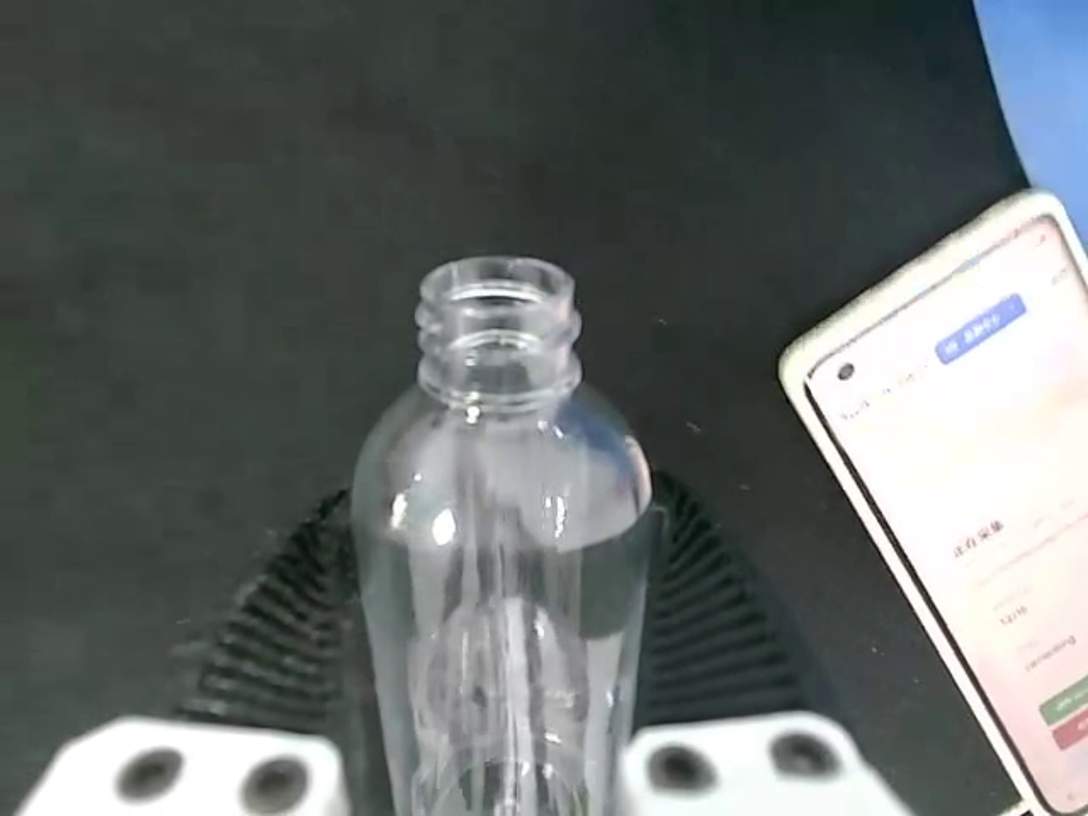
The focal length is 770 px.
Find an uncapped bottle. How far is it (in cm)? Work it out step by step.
Pixel: (504, 577)
Endpoints: (361, 536), (648, 536)
Size in pixels = 648 - 361 = 287 px
True size: about 4.4 cm
Distance = focal length * true size / size in pixels = 770 * 4.4 / 287 = 11.8 cm
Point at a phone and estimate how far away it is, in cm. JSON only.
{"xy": [952, 509], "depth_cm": 19.2}
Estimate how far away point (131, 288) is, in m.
0.175
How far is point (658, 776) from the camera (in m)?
0.078
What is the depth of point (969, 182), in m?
0.178
